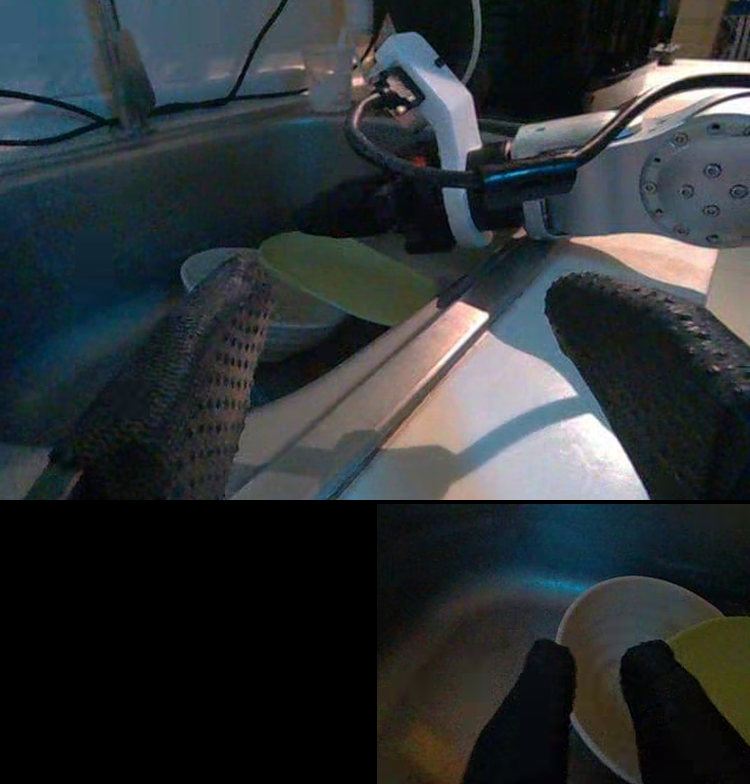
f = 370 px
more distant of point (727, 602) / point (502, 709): point (727, 602)
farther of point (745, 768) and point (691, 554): point (691, 554)
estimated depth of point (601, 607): 27.7 centimeters
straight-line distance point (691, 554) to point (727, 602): 5.8 centimeters
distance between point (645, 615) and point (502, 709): 23.2 centimeters
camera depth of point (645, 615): 28.9 centimeters
